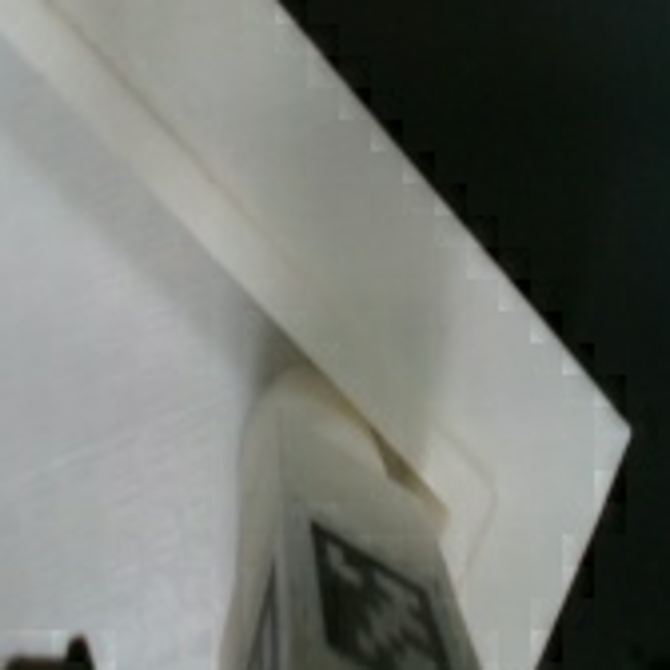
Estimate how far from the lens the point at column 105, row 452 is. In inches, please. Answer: It's about 5.5in away.
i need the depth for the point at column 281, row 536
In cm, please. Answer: 8.8cm, roughly.
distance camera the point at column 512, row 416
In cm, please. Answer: Maybe 12.4cm.
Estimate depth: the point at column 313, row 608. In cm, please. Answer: Around 8.0cm.
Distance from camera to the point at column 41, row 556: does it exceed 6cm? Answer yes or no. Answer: Yes.
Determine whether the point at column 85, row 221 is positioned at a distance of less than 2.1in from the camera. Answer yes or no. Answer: No.
